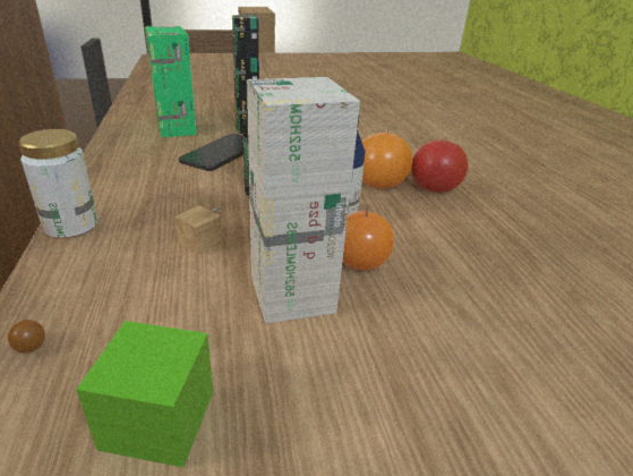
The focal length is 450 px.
estimated 3D distance, the ball seen at (26, 336) to the block seen at (198, 229):
19 cm
the block seen at (198, 229) distance from lens:
47 cm
the cube seen at (148, 392) / the phone seen at (215, 153) distance:
51 cm
depth at point (268, 288):
38 cm
